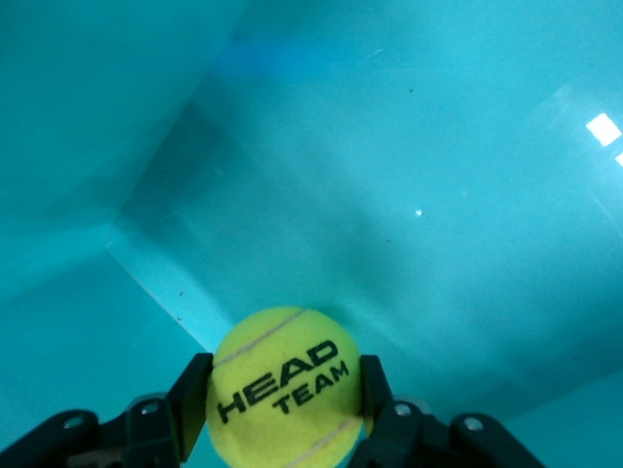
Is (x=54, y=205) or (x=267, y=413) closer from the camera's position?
(x=267, y=413)

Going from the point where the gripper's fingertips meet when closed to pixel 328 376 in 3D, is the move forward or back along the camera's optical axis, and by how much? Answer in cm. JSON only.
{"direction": "back", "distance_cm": 3.5}

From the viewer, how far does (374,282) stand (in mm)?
183

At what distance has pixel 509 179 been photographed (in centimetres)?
14.8

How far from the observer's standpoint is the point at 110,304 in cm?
21.2

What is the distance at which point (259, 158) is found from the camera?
0.585ft

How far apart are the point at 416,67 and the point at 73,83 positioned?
0.397 ft

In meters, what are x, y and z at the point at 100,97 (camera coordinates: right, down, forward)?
(-0.077, -0.050, 0.136)

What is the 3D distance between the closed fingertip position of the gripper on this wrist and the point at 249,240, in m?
0.070

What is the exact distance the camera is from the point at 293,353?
0.131 meters

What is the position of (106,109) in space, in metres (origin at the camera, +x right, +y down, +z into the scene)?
(-0.079, -0.048, 0.143)

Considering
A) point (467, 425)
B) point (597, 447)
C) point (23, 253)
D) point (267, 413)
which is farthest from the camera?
point (23, 253)

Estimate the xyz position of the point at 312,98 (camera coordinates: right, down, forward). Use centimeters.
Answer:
(0.0, -5.8, 16.1)

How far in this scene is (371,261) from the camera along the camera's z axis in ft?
0.589

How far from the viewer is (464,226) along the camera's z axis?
16.0 centimetres

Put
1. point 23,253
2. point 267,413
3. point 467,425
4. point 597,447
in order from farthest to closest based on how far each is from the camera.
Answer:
1. point 23,253
2. point 597,447
3. point 267,413
4. point 467,425

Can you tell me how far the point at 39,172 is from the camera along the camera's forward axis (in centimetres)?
14.2

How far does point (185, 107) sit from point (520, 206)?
15.6cm

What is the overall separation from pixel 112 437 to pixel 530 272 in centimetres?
16.4

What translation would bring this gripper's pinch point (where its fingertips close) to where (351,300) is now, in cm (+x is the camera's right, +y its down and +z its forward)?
(3.0, -2.7, 2.7)

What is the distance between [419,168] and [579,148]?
0.189ft

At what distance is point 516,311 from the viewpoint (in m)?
0.166

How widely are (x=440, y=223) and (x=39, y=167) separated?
0.528 ft

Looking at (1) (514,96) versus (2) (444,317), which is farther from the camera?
(2) (444,317)

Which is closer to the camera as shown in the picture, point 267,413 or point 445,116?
point 267,413

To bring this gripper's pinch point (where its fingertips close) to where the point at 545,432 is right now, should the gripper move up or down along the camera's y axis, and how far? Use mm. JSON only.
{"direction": "down", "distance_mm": 28}
